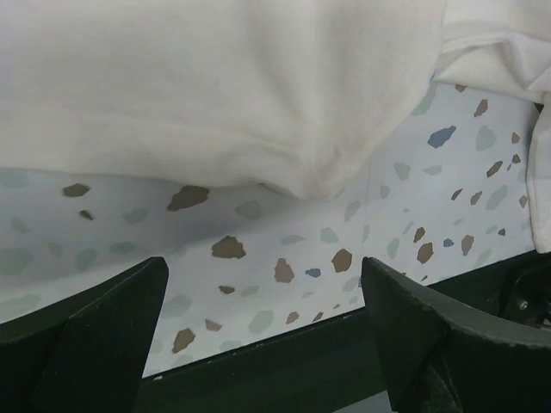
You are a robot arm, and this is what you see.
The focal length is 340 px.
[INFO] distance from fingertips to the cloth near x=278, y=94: 3 inches.
